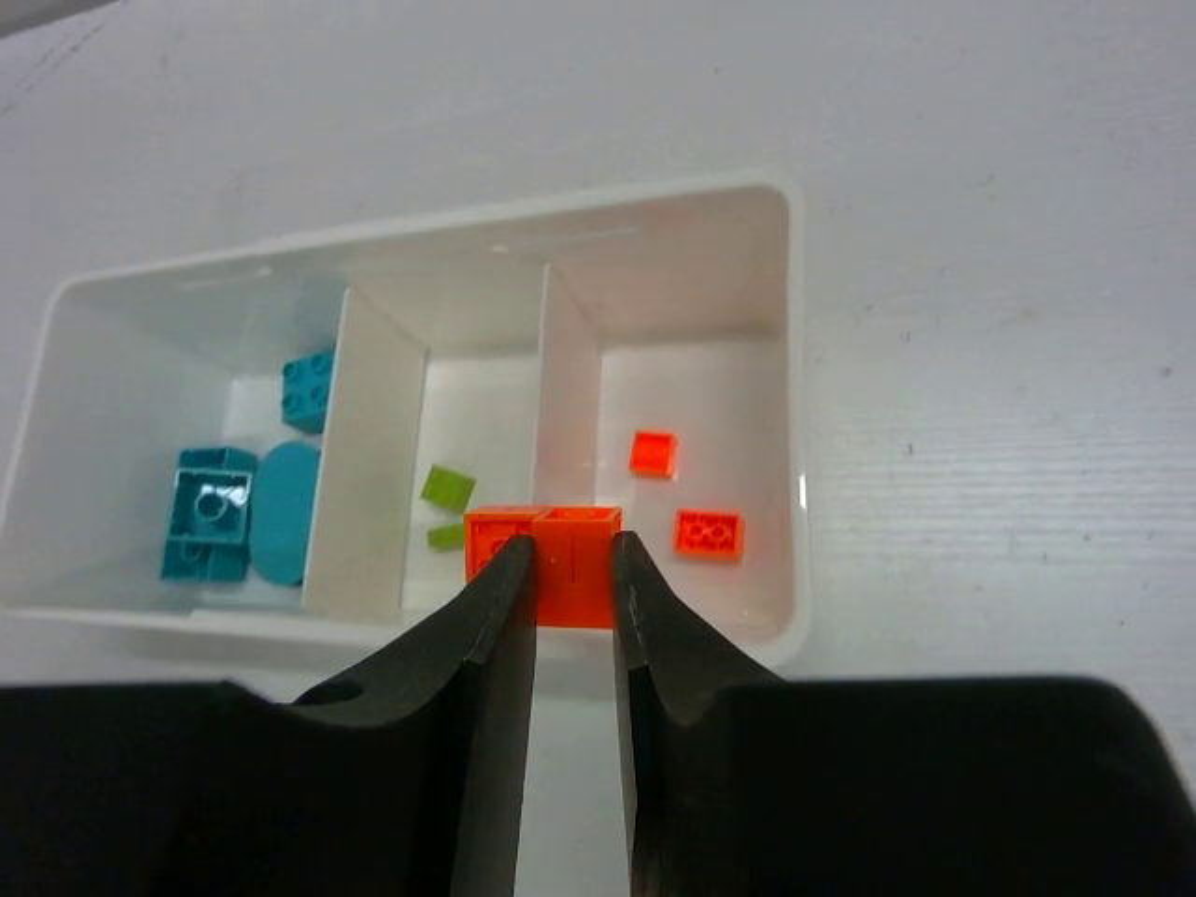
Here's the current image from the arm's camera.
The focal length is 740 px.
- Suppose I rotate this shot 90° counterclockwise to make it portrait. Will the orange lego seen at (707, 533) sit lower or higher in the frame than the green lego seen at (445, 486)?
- higher
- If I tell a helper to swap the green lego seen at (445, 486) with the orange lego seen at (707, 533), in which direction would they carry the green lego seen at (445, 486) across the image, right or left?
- right
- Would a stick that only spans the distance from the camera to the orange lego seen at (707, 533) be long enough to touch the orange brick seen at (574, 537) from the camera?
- yes
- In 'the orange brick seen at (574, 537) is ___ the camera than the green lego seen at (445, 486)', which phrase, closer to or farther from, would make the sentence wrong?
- farther from
